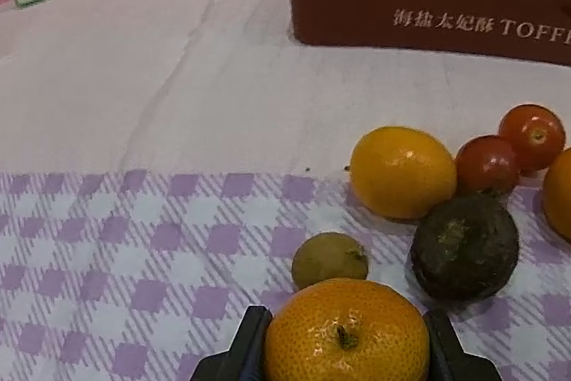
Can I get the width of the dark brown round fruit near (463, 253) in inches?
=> 1.4
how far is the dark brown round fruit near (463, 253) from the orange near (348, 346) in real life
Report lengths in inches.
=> 2.4
